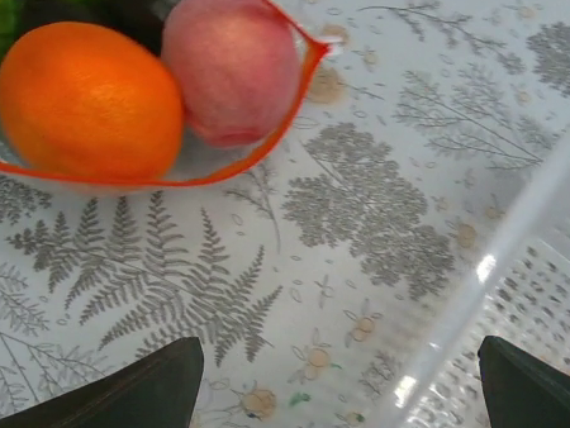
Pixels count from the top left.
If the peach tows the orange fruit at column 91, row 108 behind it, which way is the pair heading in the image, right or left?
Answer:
Right
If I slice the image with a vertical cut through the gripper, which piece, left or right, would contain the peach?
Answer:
Left
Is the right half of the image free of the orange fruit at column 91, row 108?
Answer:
Yes
